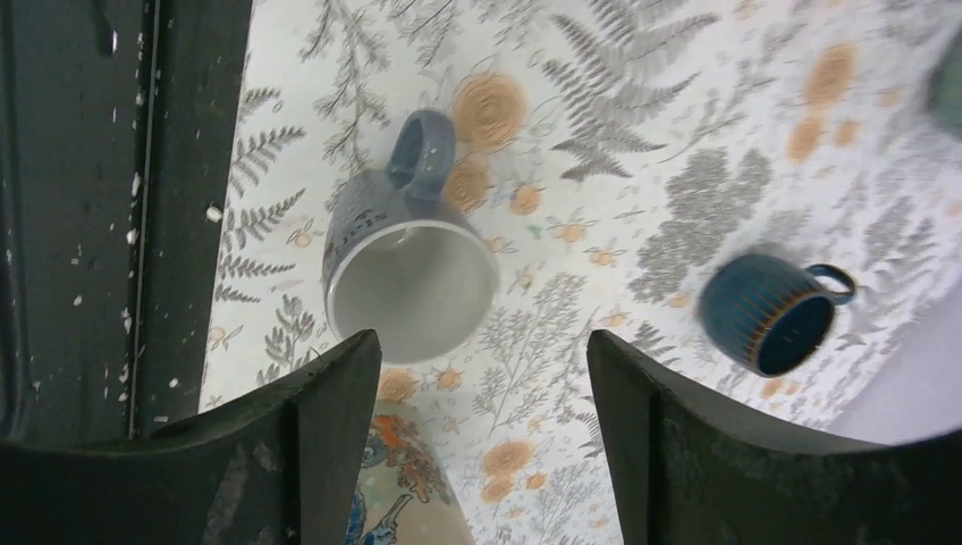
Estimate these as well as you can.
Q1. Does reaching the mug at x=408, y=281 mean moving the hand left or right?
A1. Left.

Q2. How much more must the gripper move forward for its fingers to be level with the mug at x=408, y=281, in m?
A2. Around 0.079m.

